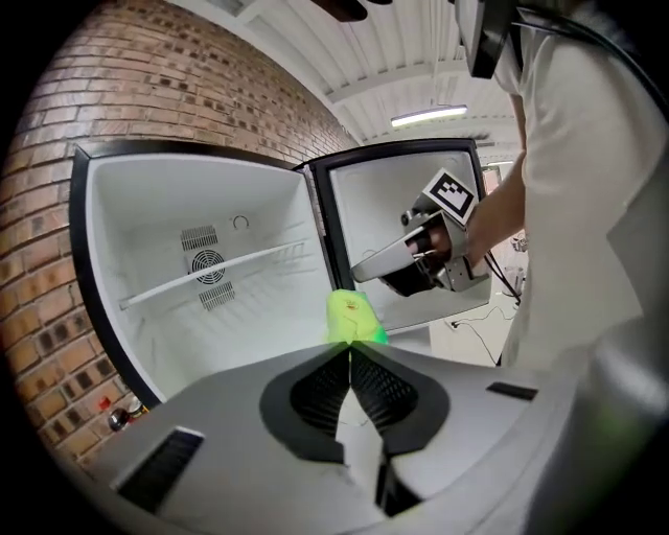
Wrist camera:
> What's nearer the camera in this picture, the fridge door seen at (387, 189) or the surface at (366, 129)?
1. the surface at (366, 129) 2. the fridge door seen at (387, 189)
2.
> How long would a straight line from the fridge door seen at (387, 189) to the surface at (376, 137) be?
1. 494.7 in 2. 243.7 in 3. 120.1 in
3.
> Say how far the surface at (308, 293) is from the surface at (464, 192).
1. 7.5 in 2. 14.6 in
2.
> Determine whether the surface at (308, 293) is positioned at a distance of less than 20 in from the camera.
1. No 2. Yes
2.
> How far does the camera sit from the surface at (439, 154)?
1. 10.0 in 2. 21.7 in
1.
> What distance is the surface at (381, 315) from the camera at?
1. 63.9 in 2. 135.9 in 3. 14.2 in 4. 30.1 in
3.
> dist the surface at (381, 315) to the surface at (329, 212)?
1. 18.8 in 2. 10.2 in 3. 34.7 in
2.
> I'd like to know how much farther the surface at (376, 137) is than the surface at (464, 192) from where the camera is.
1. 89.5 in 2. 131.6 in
1.
